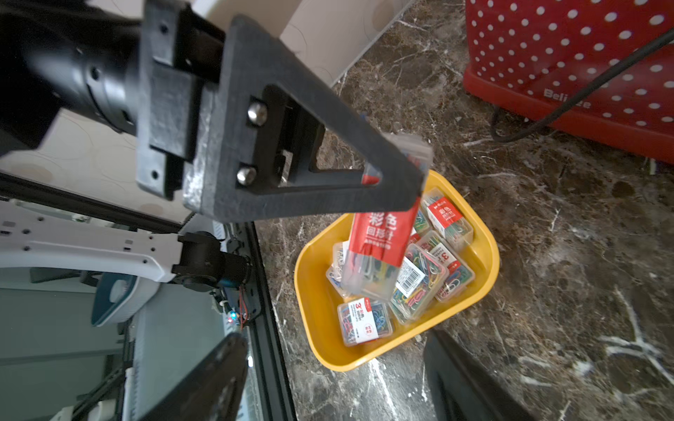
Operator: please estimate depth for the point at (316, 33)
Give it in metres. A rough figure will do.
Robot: 0.53 m
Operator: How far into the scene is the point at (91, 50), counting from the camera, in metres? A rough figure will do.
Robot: 0.11 m
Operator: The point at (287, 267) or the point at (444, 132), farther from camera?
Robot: the point at (287, 267)
